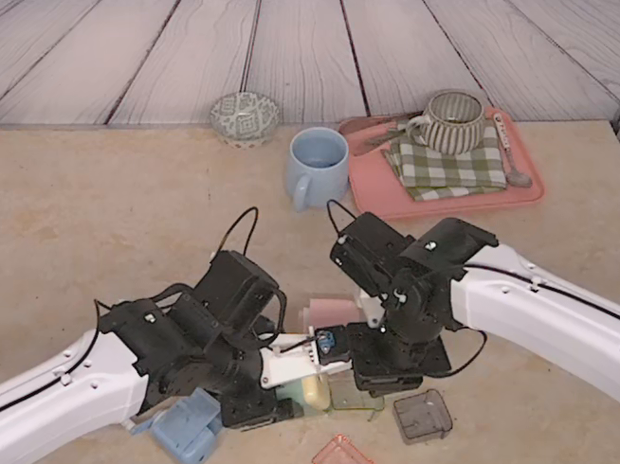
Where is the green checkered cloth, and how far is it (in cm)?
(425, 174), 114.7 cm
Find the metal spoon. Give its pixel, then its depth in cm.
(518, 181), 114.4 cm
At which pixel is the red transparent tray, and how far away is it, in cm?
(338, 461), 87.0 cm
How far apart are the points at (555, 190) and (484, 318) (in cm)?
64.7
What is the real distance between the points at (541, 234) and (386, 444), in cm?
43.2
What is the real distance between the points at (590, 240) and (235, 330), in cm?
69.3
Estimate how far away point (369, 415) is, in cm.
79.8
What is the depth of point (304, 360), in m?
0.686
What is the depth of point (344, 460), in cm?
86.9
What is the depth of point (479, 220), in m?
1.117
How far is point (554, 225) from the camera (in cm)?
111.2
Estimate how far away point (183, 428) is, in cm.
84.3
